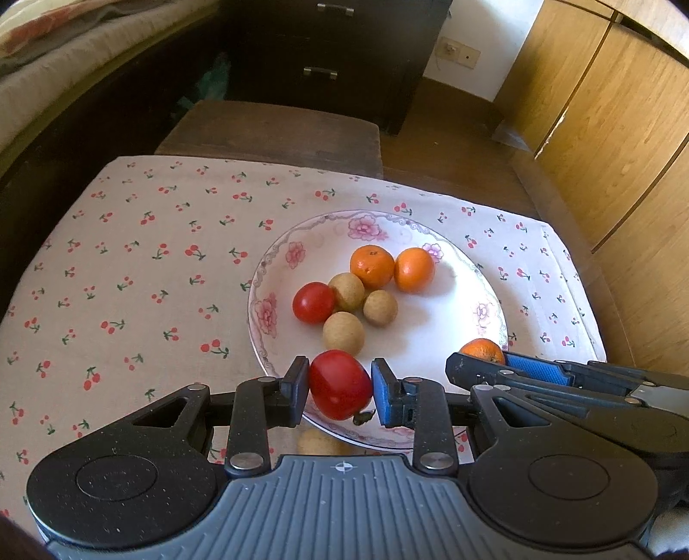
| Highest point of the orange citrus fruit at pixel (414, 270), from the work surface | 0.033m. |
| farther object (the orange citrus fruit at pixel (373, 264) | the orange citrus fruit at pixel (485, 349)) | The orange citrus fruit at pixel (373, 264). |
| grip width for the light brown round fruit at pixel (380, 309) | 0.024m. |
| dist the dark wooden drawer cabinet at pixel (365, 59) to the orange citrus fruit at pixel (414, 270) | 0.734m. |
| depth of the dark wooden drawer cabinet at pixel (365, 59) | 0.678m. |
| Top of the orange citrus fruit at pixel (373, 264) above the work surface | 0.030m. |
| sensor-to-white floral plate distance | 0.247m. |
